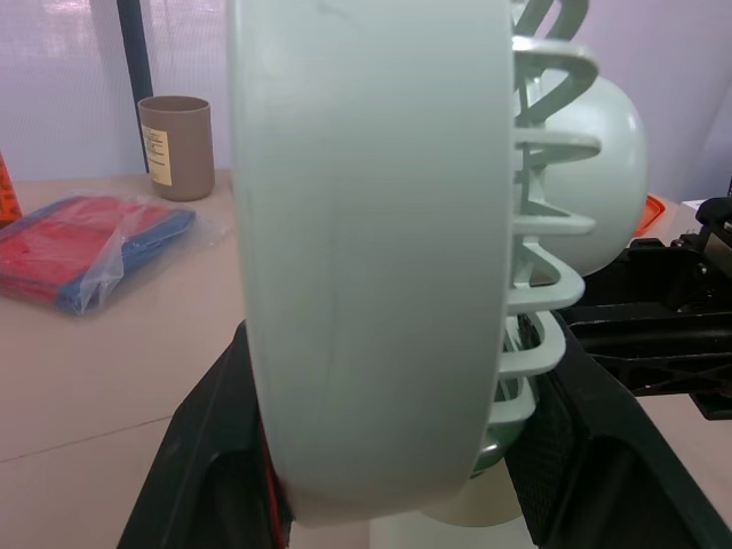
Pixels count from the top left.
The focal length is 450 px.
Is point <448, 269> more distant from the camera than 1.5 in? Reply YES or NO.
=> YES
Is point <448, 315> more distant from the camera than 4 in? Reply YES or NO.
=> NO
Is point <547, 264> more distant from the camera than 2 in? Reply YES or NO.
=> YES
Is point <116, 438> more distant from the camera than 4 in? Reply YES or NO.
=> YES
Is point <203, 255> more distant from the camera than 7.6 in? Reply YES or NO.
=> YES
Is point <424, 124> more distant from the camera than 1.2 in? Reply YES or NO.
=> YES
